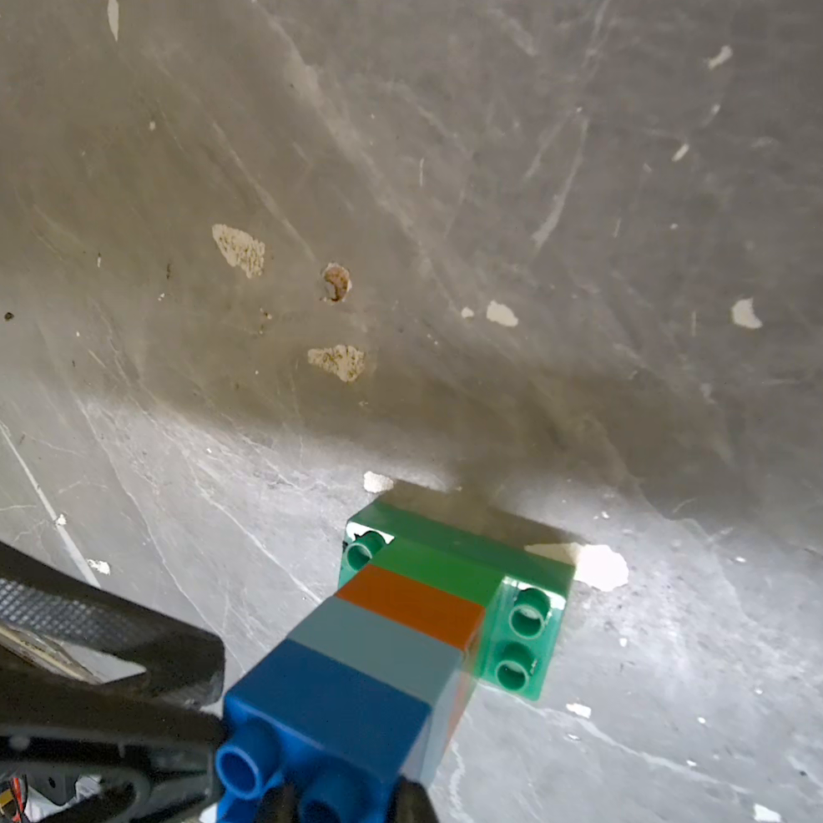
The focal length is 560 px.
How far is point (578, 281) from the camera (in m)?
0.128
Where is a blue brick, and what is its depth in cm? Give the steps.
Pixel: (327, 732)
Edges: (220, 750), (388, 812)
Span in pixels = √((388 - 220)² + (812 - 750)²) = 179 px
Actual span ≈ 2.8 cm
Distance from the camera = focal length · actual span / span in pixels = 560 · 2.8 / 179 = 8.8 cm
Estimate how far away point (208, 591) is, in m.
0.207
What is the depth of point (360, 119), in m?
0.140
